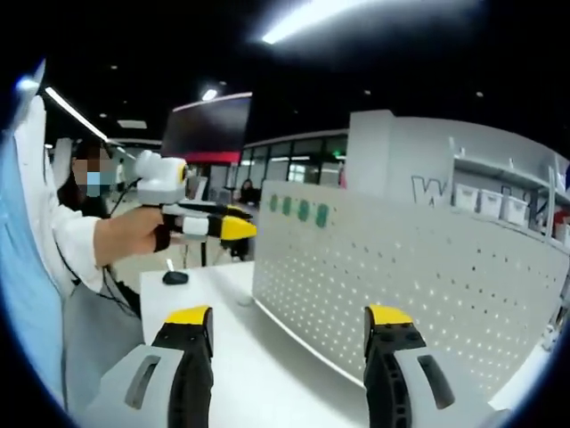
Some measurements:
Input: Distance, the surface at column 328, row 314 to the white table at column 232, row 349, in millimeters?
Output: Straight-line distance, the surface at column 328, row 314 to the white table at column 232, row 349: 232 millimetres.
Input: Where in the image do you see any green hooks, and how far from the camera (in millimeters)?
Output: column 298, row 210, 406 millimetres
